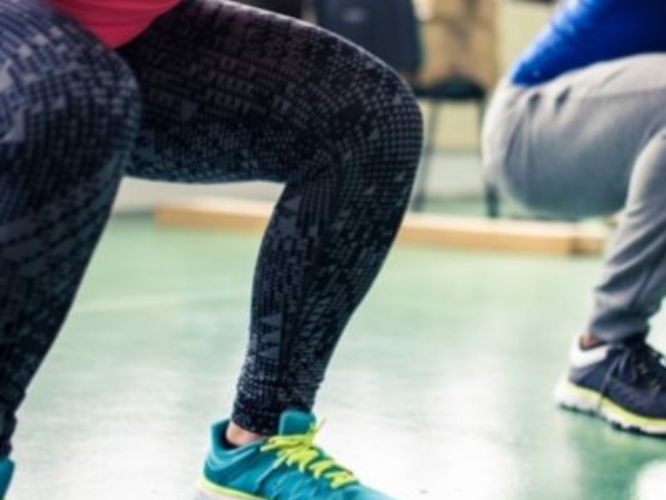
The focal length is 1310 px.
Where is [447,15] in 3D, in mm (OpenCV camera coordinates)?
(434, -888, 4912)

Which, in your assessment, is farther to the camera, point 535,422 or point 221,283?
point 221,283

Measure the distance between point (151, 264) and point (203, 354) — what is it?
3.78 ft

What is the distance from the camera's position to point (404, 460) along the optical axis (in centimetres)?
162

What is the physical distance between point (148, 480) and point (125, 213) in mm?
3284

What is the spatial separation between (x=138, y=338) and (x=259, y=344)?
1038mm

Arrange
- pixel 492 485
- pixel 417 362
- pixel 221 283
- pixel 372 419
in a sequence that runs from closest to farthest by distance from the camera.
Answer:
pixel 492 485
pixel 372 419
pixel 417 362
pixel 221 283

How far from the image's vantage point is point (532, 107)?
1994mm

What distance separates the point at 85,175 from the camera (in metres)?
1.00

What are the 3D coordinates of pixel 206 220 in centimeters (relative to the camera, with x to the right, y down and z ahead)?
(-41, -10, 434)

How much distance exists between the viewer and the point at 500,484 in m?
1.53

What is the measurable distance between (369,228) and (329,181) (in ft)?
0.21

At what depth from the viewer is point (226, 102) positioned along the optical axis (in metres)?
1.25

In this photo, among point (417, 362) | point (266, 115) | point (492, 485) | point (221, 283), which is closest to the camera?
point (266, 115)

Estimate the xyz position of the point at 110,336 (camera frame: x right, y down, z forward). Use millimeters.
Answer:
(-393, 152, 2358)

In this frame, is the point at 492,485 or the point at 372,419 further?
the point at 372,419

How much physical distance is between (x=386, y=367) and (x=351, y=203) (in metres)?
0.92

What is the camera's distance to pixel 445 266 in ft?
11.6

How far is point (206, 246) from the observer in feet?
12.5

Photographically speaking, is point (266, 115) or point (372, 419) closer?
point (266, 115)

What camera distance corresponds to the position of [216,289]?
2.99 meters

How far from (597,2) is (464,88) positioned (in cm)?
283

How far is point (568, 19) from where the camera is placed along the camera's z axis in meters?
1.97
